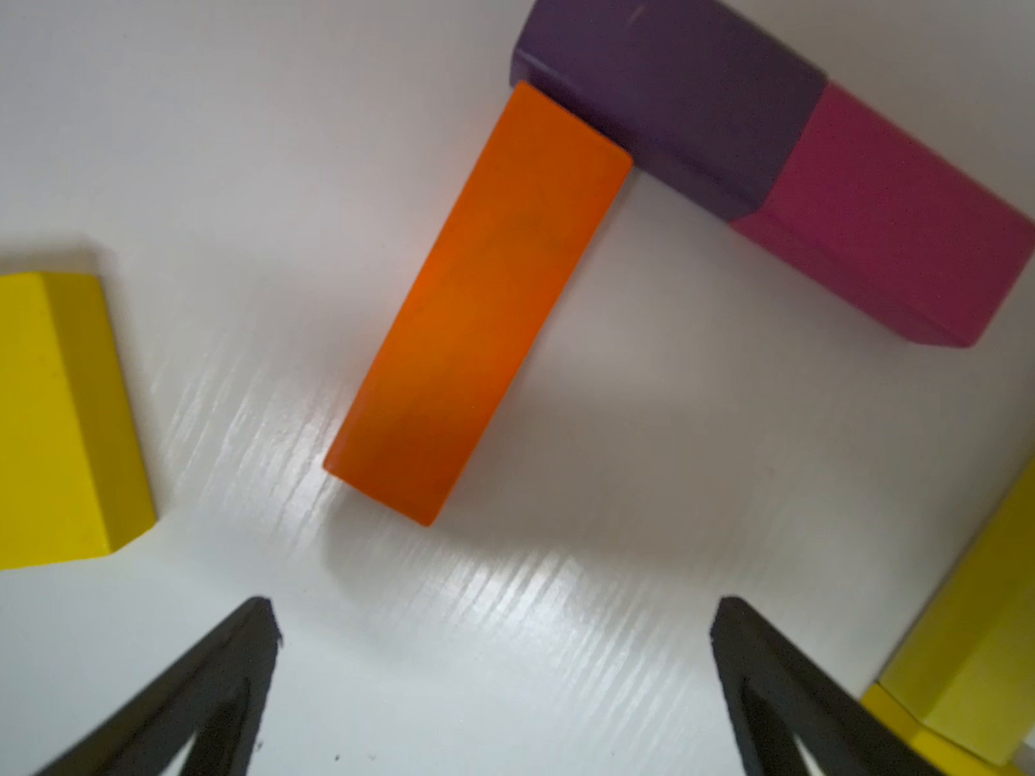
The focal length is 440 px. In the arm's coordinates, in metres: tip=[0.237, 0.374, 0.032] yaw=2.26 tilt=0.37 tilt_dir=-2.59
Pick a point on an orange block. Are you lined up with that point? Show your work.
Orange block: at (479, 302)
Spot straight below the gripper: (483, 575)
Error right in the image ≈ -0.003 m
Error up in the image ≈ 0.067 m
Image right, in the arm's axes = (cos(yaw), sin(yaw)) = (cos(2.26), sin(2.26)) = (-0.636, 0.772)
Image up, in the arm's axes = (-sin(yaw), cos(yaw)) = (-0.772, -0.636)
Move = error right · image right + error up · image up = -0.003 · (-0.636, 0.772) + 0.067 · (-0.772, -0.636) = (-0.050, -0.045) m
Goal = tip + move = (0.237, 0.374) + (-0.050, -0.045) = (0.187, 0.329) m
Length of the move = √((-0.050)² + (-0.045)²) = 0.067 m
Lined up (within 0.02 m)? 0.067 ≥ 0.02, so no
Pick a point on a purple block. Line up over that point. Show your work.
Purple block: at (669, 94)
Spot straight below the gripper: (483, 575)
Error right in the image ≈ 0.037 m
Error up in the image ≈ 0.107 m
Image right, in the arm's axes = (cos(yaw), sin(yaw)) = (cos(2.26), sin(2.26)) = (-0.636, 0.772)
Image up, in the arm's axes = (-sin(yaw), cos(yaw)) = (-0.772, -0.636)
Move = error right · image right + error up · image up = 0.037 · (-0.636, 0.772) + 0.107 · (-0.772, -0.636) = (-0.106, -0.039) m
Goal = tip + move = (0.237, 0.374) + (-0.106, -0.039) = (0.131, 0.335) m
Length of the move = √((-0.106)² + (-0.039)²) = 0.113 m
Already lined up (within 0.02 m)? 0.113 ≥ 0.02, so no
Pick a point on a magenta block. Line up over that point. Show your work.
Magenta block: at (884, 215)
Spot straight below the gripper: (483, 575)
Error right in the image ≈ 0.087 m
Error up in the image ≈ 0.087 m
Image right, in the arm's axes = (cos(yaw), sin(yaw)) = (cos(2.26), sin(2.26)) = (-0.636, 0.772)
Image up, in the arm's axes = (-sin(yaw), cos(yaw)) = (-0.772, -0.636)
Move = error right · image right + error up · image up = 0.087 · (-0.636, 0.772) + 0.087 · (-0.772, -0.636) = (-0.122, 0.012) m
Goal = tip + move = (0.237, 0.374) + (-0.122, 0.012) = (0.115, 0.386) m
Length of the move = √((-0.122)² + 0.012²) = 0.123 m
Already lined up (within 0.02 m)? 0.123 ≥ 0.02, so no
